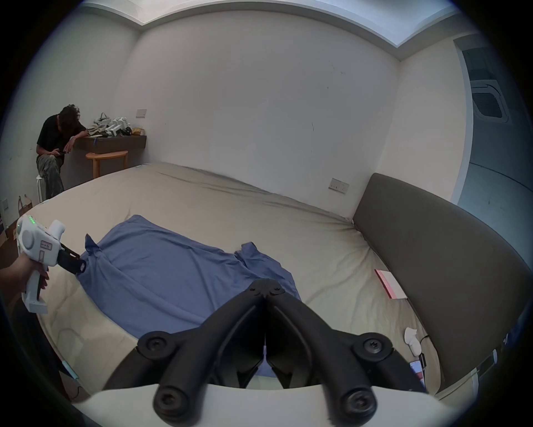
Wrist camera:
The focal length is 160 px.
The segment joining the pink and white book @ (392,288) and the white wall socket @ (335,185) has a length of 96 cm.
